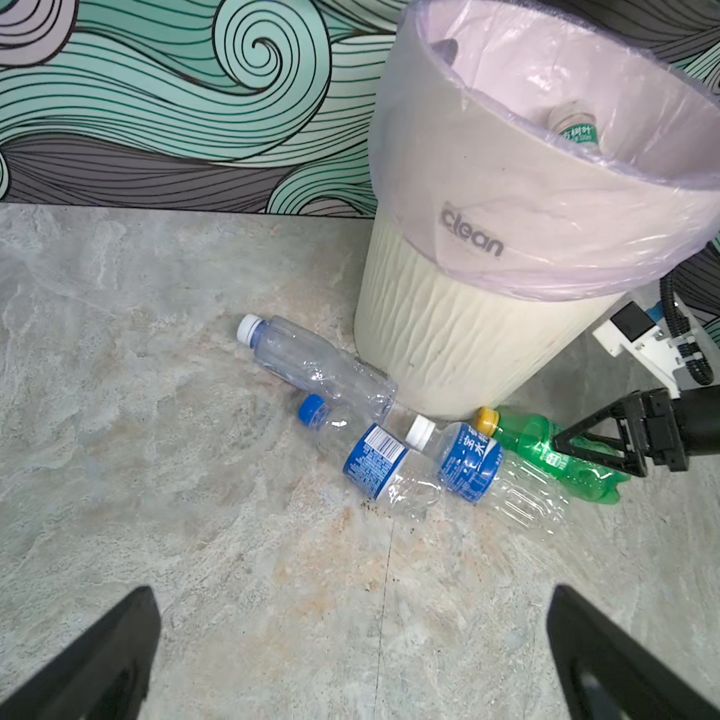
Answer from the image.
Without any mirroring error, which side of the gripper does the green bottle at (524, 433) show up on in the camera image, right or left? Right.
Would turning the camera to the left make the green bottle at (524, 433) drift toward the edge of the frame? Yes.
